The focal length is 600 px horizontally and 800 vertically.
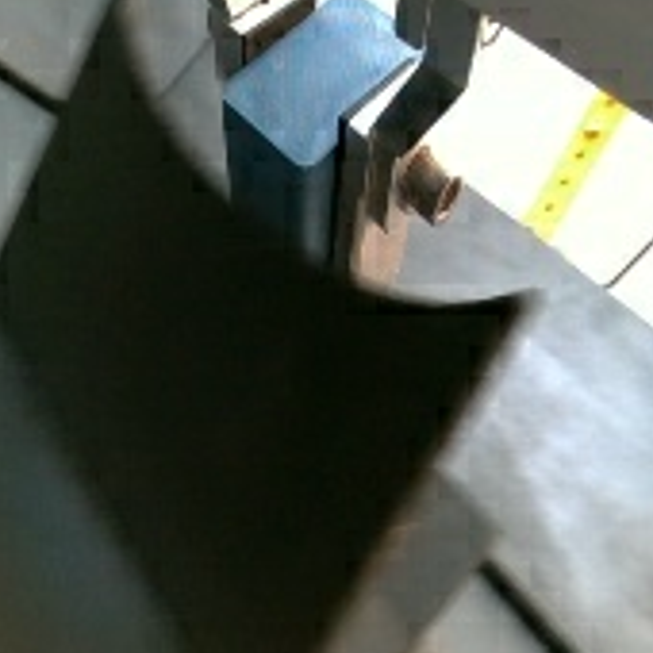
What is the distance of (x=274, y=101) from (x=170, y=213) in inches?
1.15

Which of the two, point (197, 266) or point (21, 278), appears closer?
point (197, 266)

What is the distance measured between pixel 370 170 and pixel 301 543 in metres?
0.053

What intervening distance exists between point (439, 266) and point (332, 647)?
1.109 feet

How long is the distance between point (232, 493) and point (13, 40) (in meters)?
0.371

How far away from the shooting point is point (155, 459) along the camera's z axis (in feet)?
0.400

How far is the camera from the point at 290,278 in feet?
0.372

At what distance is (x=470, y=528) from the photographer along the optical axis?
187 mm

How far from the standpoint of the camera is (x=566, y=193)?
0.515 meters

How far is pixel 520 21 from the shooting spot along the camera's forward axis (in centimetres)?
7.2

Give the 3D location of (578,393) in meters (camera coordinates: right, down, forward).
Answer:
(0.149, 0.030, 0.371)

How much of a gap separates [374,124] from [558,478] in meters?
0.267

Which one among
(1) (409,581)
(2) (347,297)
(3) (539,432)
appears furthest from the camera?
(3) (539,432)

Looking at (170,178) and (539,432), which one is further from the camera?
(539,432)

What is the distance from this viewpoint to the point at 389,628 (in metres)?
0.162

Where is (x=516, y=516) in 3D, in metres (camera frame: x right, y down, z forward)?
(0.098, 0.074, 0.320)

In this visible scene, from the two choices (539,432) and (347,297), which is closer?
(347,297)

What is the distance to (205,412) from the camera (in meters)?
0.118

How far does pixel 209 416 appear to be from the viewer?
11.7cm

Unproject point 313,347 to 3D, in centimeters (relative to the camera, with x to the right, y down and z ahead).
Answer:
(-0.3, 0.3, 10.9)

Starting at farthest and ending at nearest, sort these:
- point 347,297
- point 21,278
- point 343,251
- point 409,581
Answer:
point 409,581 > point 21,278 > point 343,251 > point 347,297

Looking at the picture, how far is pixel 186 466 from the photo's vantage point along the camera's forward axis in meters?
0.118

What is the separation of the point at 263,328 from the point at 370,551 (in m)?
0.037
